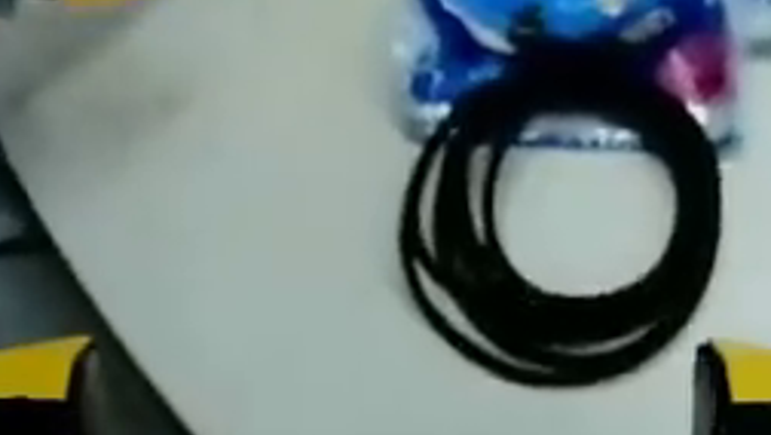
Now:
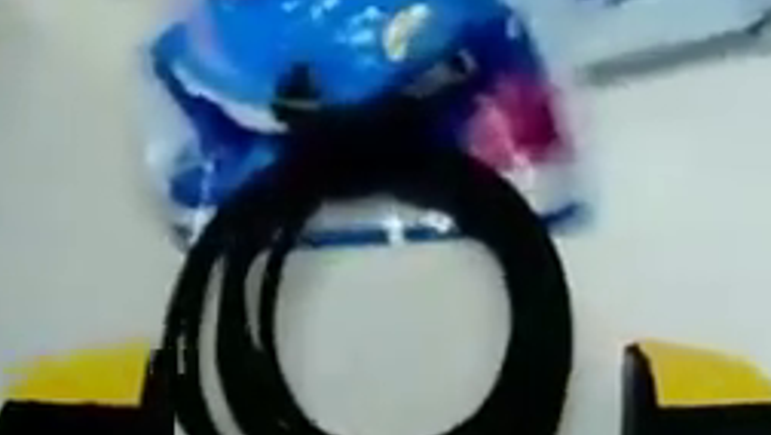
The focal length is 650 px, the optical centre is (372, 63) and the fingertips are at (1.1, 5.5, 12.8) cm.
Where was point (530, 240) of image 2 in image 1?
[699, 159]
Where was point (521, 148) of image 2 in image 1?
[699, 90]
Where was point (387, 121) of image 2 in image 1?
[599, 55]
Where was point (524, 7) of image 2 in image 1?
out of view
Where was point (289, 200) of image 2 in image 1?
[510, 107]
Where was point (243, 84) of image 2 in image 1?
[484, 10]
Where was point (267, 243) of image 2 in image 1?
[488, 138]
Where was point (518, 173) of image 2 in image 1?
[697, 107]
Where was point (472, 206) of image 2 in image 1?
[654, 129]
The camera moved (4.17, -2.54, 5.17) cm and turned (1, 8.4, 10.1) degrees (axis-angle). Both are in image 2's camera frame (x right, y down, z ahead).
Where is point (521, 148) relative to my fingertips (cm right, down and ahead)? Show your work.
In image 1: (699, 90)
Lens distortion: large, but it has little effect on this depth
With the camera's turn undone = (699, 90) rotated by (-1, -8.4, -10.1) degrees = (588, 53)
Parallax in y = 53 - 148 = -95 px
Pixels from centre = 53 - 63 = -10 px
Depth = (focal length × move down - pixels from centre × move ahead) / parallax = (650 × (-2.54) - (-10) × 5.17) / (-95) = (-1651 - (-51.7)) / (-95) = -1599.3 / (-95) = 16.8 cm
Right of the camera = (x - centre x) × depth / focal length = (521 - 372) × 16.8 / 650 = 3.9 cm
Down from the camera = (y - centre y) × depth / focal length = (148 - 63) × 16.8 / 650 = 2.2 cm
From the fingertips = (right, down, depth) - fingertips = (3.9, 2.2, 16.8) - (1.1, 5.5, 12.8) = (2.8, -3.3, 4.0) cm
Would the fingertips close on that exact spot? no
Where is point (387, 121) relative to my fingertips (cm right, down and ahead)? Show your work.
In image 1: (599, 55)
Lens distortion: too large to triangulate
Depth by eye ≈ 16.9 cm
Right of the camera = (x - centre x) × depth / focal length = (387 - 372) × 16.9 / 650 = 0.4 cm
Down from the camera = (y - centre y) × depth / focal length = (121 - 63) × 16.9 / 650 = 1.5 cm
From the fingertips = (right, down, depth) - fingertips = (0.4, 1.5, 16.9) - (1.1, 5.5, 12.8) = (-0.7, -4.0, 4.1) cm
Would the fingertips close on that exact spot? no
